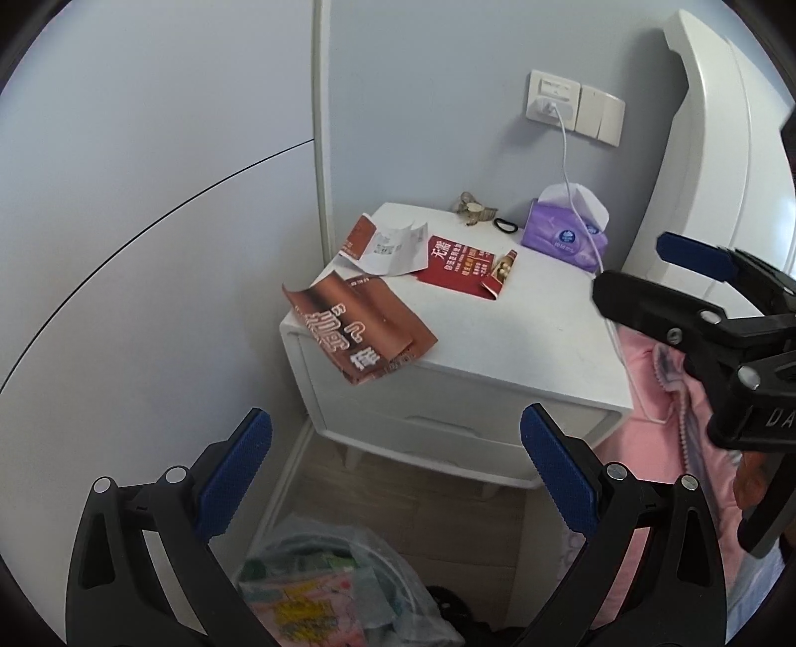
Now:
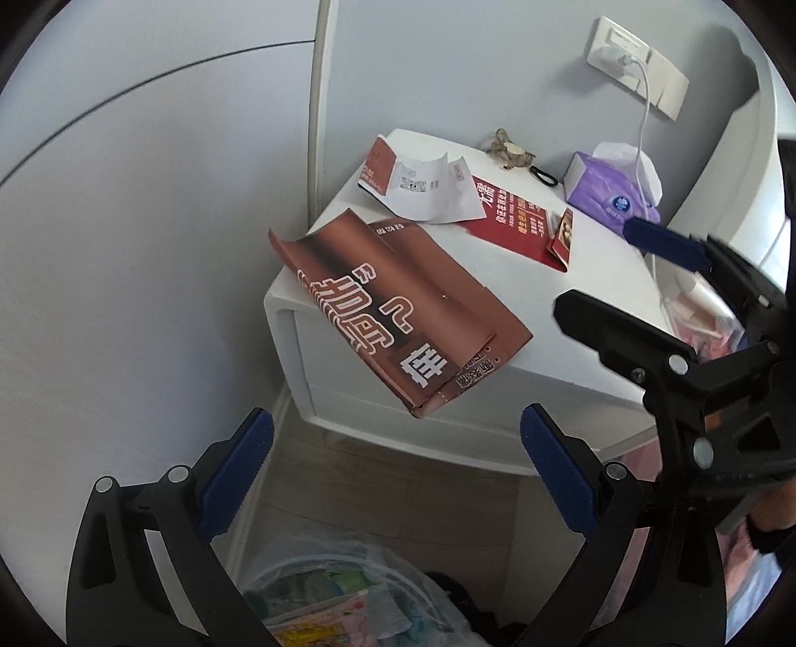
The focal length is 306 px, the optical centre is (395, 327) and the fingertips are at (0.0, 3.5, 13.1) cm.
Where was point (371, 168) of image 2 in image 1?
[351, 241]
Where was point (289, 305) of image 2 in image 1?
[294, 329]
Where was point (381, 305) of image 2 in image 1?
[345, 327]
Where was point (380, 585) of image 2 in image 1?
[367, 568]
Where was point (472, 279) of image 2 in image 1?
[407, 309]
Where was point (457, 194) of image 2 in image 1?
[414, 253]
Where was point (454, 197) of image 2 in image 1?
[411, 255]
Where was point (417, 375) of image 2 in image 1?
[359, 363]
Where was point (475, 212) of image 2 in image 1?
[421, 265]
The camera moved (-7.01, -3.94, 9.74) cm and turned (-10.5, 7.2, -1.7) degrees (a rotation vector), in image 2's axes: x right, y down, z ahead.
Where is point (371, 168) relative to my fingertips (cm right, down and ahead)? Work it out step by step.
In image 1: (351, 241)
Lens distortion: noticeable, but triangulation still works here
Without the rotation = (351, 241) rotated by (10.5, -7.2, 1.7) degrees = (310, 171)
Disparity in x = 310 - 371 = -61 px
Pixels from centre = 310 - 395 = -85 px
Depth = (focal length · move right - pixels from centre · move ahead) / disparity = (306 · (-7.01) - (-85) · 9.74) / (-61) = (-2145.06 - (-827.9)) / (-61) = -1317.16 / (-61) = 21.6 cm
Right of the camera ≈ -1.9 cm
Down from the camera ≈ -12.4 cm
From the fingertips = (right, down, depth) - fingertips = (-1.9, -12.4, 21.6) - (0.0, 3.5, 13.1) = (-1.9, -15.9, 8.5) cm
Between the fingers? no
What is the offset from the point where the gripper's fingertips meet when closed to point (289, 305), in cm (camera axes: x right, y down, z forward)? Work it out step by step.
In image 1: (294, 329)
Lens distortion: small
Without the rotation = (294, 329) rotated by (10.5, -7.2, 1.7) degrees = (248, 267)
Disparity in x = 248 - 289 = -41 px
Pixels from centre = 248 - 395 = -147 px
Depth = (focal length · move right - pixels from centre · move ahead) / disparity = (306 · (-7.01) - (-147) · 9.74) / (-41) = (-2145.06 - (-1431.78)) / (-41) = -713.28 / (-41) = 17.4 cm
Right of the camera ≈ -6.3 cm
Down from the camera ≈ -1.3 cm
From the fingertips = (right, down, depth) - fingertips = (-6.3, -1.3, 17.4) - (0.0, 3.5, 13.1) = (-6.3, -4.8, 4.3) cm
Between the fingers? no
